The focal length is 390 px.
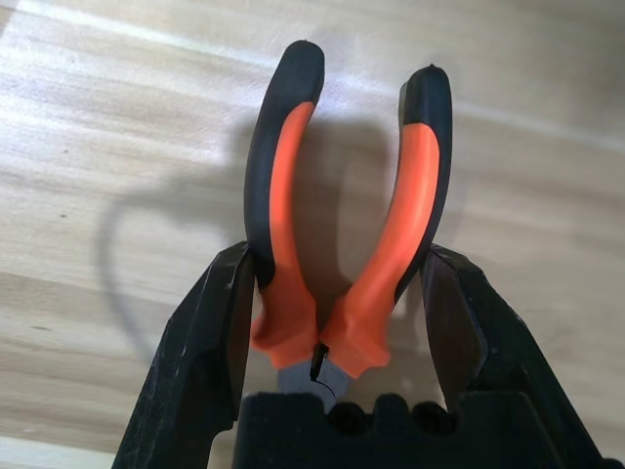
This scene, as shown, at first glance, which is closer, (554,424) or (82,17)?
(554,424)

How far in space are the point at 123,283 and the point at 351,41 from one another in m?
0.11

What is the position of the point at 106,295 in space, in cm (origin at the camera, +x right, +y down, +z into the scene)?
(-6.6, 2.1, 12.8)

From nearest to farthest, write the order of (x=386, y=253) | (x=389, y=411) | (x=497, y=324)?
(x=389, y=411)
(x=497, y=324)
(x=386, y=253)

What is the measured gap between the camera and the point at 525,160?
0.406 feet

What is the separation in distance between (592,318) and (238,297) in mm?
119

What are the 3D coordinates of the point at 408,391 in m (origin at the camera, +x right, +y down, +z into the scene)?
(0.036, 0.056, 0.137)

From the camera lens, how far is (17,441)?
0.439 ft

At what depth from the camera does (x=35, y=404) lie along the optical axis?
132 mm

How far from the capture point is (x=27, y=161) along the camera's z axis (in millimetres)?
124

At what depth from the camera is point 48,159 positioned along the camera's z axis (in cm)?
12.4

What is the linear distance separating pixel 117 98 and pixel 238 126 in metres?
0.04

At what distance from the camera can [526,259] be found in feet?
0.42

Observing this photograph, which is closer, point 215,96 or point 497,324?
point 497,324

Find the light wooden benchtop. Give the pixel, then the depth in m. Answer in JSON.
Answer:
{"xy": [97, 148], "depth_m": 0.123}

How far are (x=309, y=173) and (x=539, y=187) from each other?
2.96 inches

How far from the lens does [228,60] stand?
0.393 ft

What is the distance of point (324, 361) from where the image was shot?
0.380 feet

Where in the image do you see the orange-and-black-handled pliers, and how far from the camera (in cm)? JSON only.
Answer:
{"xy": [412, 195], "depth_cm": 10.6}
